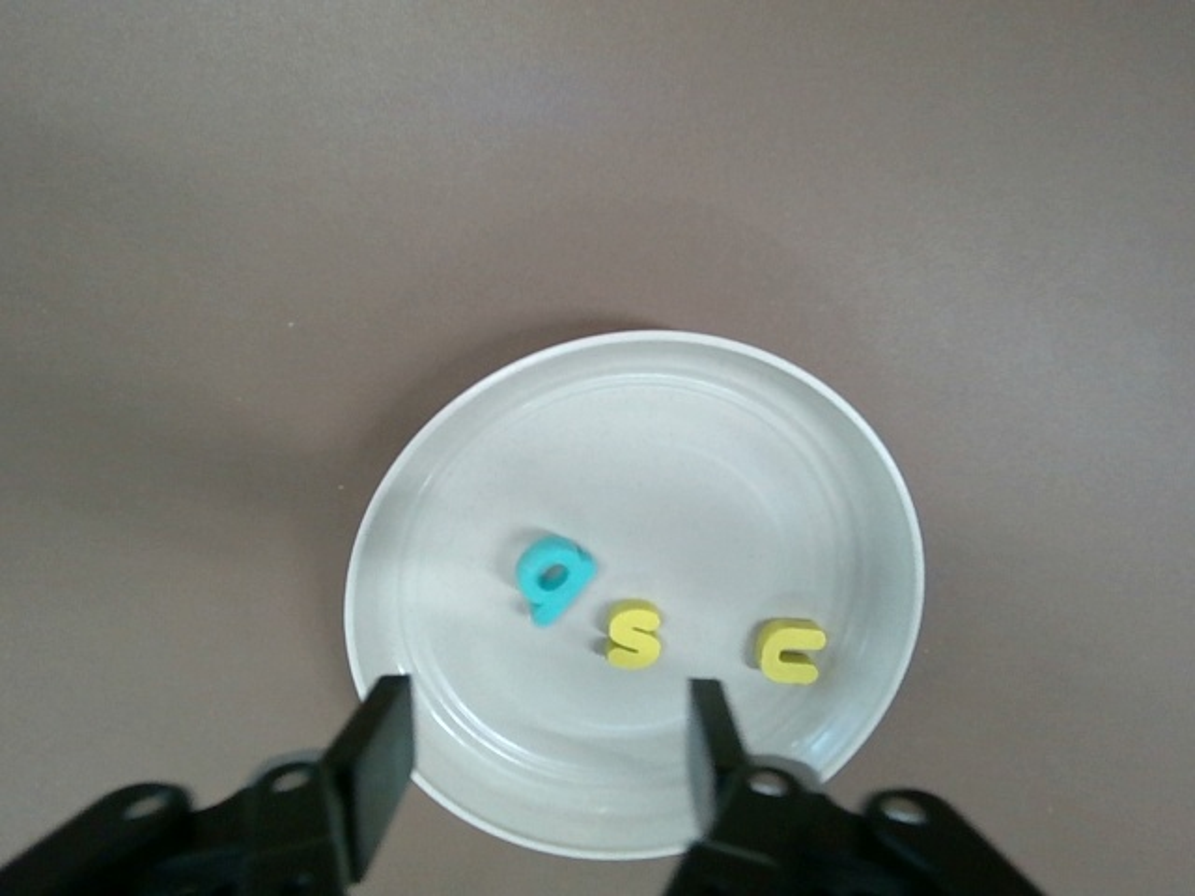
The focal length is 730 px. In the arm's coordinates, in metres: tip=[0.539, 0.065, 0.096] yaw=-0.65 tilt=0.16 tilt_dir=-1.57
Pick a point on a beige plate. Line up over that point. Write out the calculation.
Beige plate: pixel (617, 400)
Spot straight below the gripper: (543, 563)
Gap right in the image: about 0.026 m
Gap up in the image: about 0.055 m
Image right, in the arm's axes = (cos(yaw), sin(yaw)) = (cos(-0.65), sin(-0.65)) = (0.796, -0.605)
Image up, in the arm's axes = (-sin(yaw), cos(yaw)) = (0.605, 0.796)
Move = gap right * image right + gap up * image up = 0.026 * (0.796, -0.605) + 0.055 * (0.605, 0.796) = (0.054, 0.028) m
New position = tip + move = (0.539, 0.065) + (0.054, 0.028) = (0.593, 0.093) m
Distance to move = sqrt(0.054^2 + 0.028^2) = 0.061 m
Lined up to begin with (within 0.02 m)? 0.061 >= 0.02, so no
